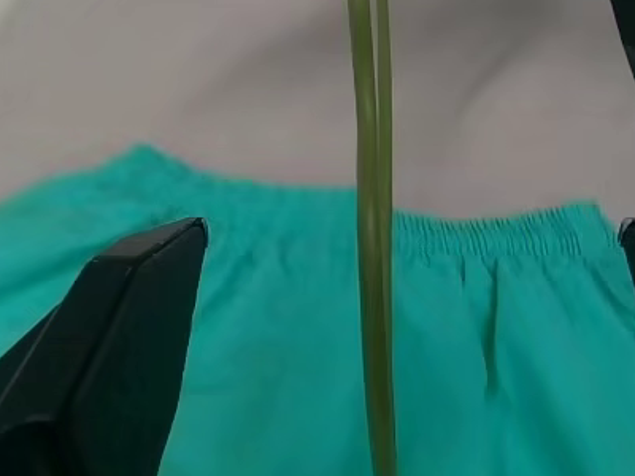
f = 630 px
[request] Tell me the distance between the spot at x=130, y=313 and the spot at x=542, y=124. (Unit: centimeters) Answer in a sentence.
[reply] As the crow flies, the spot at x=130, y=313 to the spot at x=542, y=124 is 31.1 cm.
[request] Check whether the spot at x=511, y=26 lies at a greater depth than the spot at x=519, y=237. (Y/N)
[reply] Y
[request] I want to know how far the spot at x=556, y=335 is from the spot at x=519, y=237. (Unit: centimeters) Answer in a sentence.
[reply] From the spot at x=556, y=335 to the spot at x=519, y=237 it is 4.7 cm.
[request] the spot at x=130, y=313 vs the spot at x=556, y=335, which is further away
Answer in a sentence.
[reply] In terms of distance to the camera, between the spot at x=130, y=313 and the spot at x=556, y=335 the larger belongs to the spot at x=556, y=335.
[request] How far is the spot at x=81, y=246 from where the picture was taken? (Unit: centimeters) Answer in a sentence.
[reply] Along the camera's viewing axis, the spot at x=81, y=246 is 25.2 cm out.
